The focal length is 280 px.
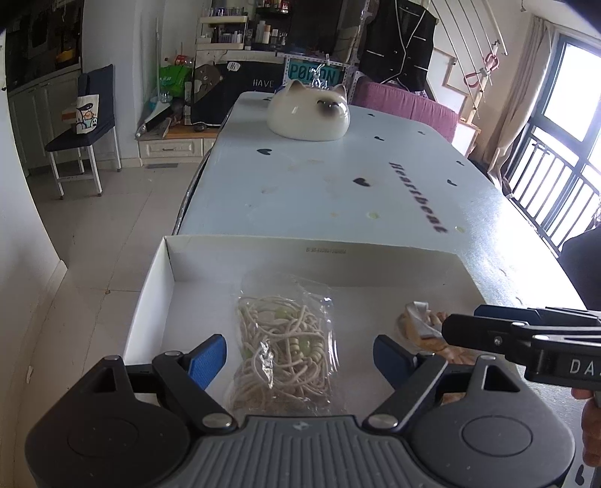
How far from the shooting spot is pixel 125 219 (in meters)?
1.364

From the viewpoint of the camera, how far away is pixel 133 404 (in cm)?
6.0

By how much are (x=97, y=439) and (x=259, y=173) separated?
394mm

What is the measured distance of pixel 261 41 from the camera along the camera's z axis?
1.316 meters

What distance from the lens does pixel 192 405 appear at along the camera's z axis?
0.065 meters

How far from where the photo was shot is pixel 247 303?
0.186 m

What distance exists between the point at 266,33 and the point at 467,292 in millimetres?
1893

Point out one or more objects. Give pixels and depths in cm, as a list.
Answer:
- pink chair (406,105): 146.8 cm
- shallow white cardboard box (263,250): 22.1 cm
- dark blue chair (105,103): 118.6 cm
- white ceramic cat-head bowl (309,111): 47.0 cm
- pale blue table (338,188): 39.8 cm

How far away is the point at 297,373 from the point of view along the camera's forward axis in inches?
6.52

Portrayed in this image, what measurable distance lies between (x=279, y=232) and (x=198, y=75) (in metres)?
1.837

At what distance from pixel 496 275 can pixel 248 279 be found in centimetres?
33.6

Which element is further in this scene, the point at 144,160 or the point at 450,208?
the point at 144,160

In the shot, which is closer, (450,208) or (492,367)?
(492,367)

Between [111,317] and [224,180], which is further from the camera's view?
[111,317]

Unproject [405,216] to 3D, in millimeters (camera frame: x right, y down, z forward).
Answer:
(152, -83, 379)

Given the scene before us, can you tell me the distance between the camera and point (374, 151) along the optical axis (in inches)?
21.42

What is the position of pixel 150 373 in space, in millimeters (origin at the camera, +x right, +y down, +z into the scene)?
(-52, 35, 84)

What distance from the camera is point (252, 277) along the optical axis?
0.738ft
